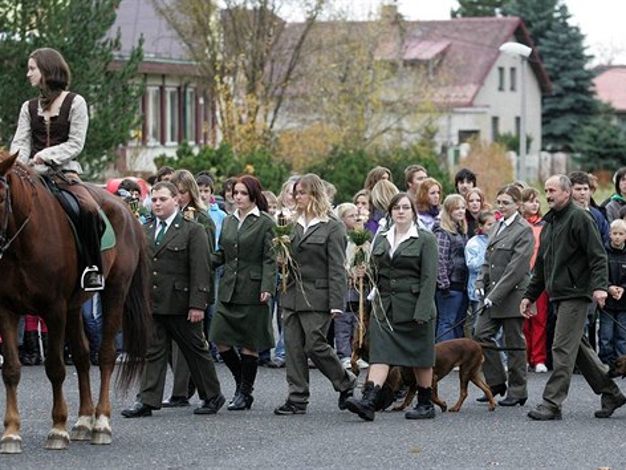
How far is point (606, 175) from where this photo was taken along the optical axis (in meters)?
78.0

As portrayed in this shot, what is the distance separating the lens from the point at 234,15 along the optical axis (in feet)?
164

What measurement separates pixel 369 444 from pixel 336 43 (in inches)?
1709

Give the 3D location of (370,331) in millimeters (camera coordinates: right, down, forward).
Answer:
(503, 839, 15650)

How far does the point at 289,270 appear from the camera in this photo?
627 inches

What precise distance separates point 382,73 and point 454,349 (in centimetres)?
4240

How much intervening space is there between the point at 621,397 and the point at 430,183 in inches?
180

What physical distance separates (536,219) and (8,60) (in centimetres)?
2064

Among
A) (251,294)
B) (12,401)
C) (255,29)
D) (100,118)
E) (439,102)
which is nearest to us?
(12,401)

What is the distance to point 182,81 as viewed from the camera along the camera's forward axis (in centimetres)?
6010

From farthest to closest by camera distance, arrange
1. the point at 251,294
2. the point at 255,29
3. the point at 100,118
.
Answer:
the point at 255,29
the point at 100,118
the point at 251,294

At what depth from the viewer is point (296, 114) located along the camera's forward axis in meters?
57.4

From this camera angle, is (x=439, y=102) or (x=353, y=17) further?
(x=439, y=102)

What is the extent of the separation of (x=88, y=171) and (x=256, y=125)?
38.7 ft

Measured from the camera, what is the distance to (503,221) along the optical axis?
58.3 feet

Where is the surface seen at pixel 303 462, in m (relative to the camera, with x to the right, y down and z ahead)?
(-0.07, 1.60, 12.59)

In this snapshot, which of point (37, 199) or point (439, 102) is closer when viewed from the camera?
point (37, 199)

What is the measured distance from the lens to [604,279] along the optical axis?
50.3 feet

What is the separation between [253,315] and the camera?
1607cm

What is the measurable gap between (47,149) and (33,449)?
7.73 ft

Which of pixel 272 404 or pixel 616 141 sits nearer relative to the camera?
pixel 272 404

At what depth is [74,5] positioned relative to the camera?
3814 cm

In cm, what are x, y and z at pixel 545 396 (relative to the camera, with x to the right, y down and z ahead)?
(201, 139, 1548)
